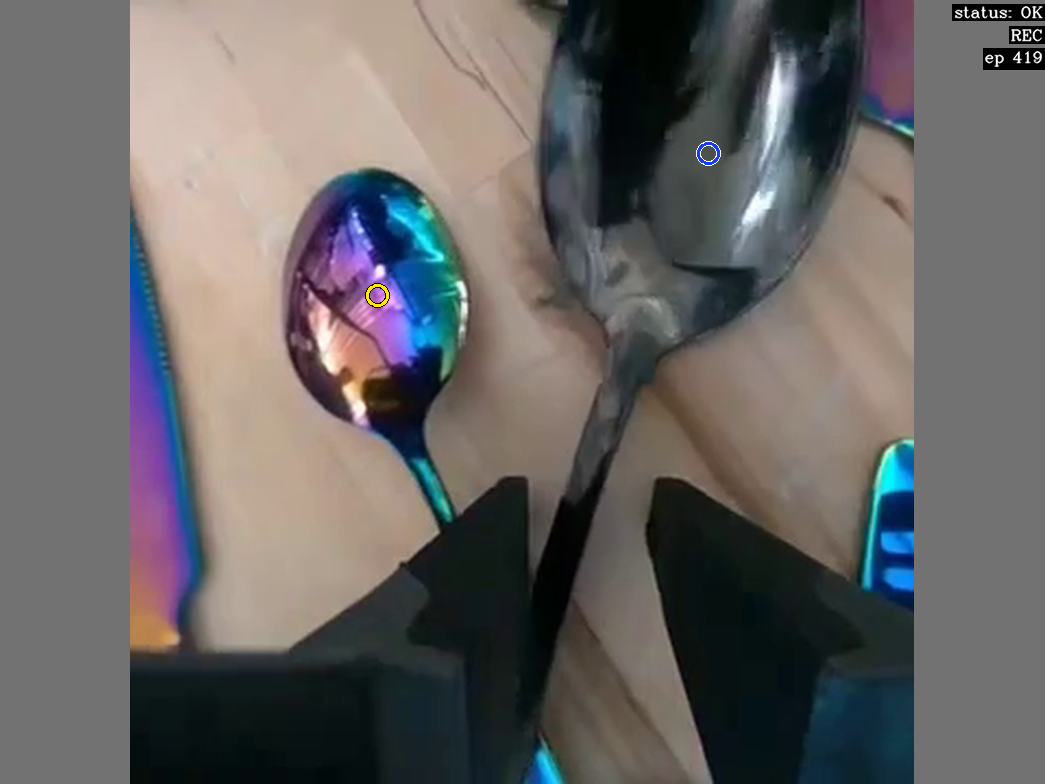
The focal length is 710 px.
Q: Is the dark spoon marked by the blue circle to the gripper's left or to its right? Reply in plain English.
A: My answer: right.
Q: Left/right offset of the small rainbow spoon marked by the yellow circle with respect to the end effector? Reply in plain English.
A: 1.3in left, approximately.
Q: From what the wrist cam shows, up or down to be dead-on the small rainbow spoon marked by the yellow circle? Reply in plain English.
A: Up from the camera's view.
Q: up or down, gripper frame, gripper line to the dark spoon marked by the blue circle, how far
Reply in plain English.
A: Target offset 2.0in up.
